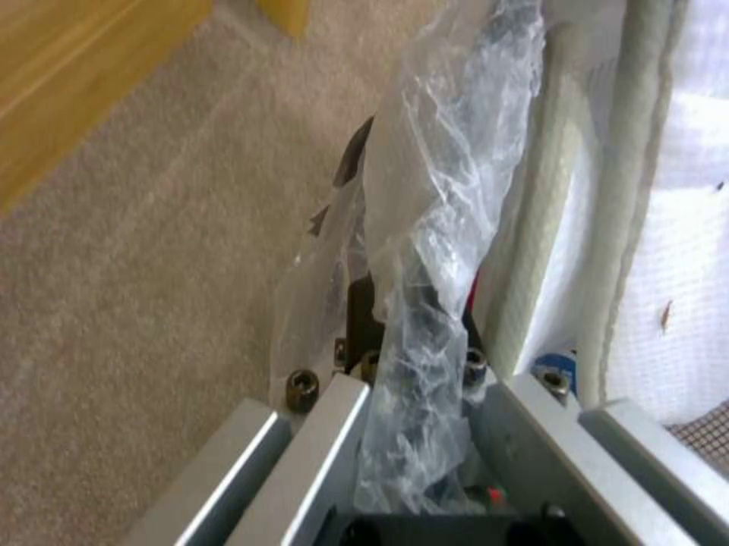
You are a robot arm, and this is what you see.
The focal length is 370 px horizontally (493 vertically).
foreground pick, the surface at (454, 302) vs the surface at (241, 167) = surface at (454, 302)
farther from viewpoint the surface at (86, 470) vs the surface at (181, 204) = surface at (181, 204)
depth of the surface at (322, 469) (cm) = 7.5
